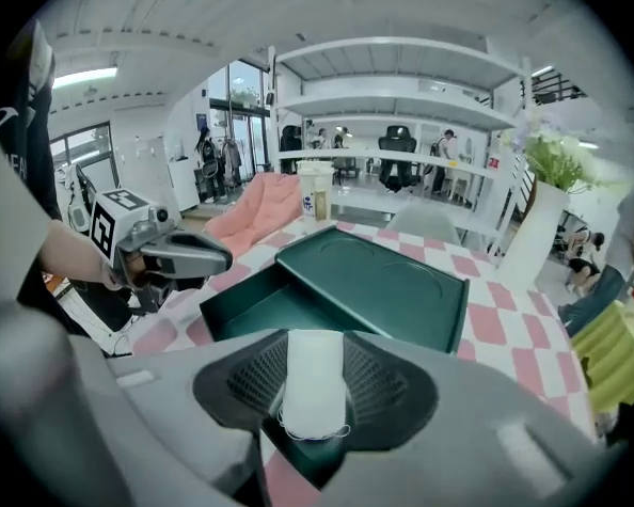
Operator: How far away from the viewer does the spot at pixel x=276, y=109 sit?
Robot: Approximately 106.9 centimeters
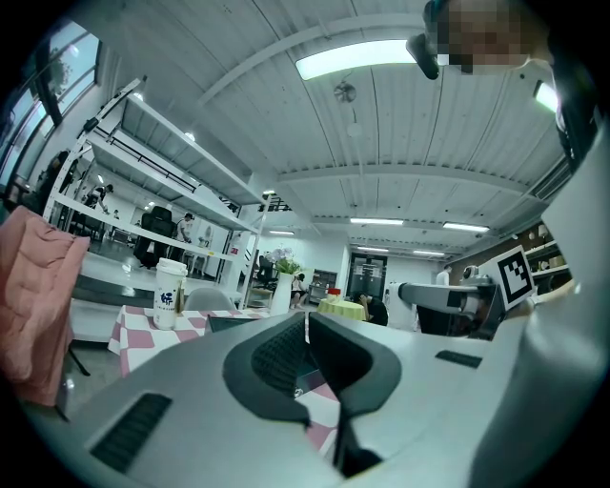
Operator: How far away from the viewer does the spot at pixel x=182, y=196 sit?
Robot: Approximately 104.3 centimeters
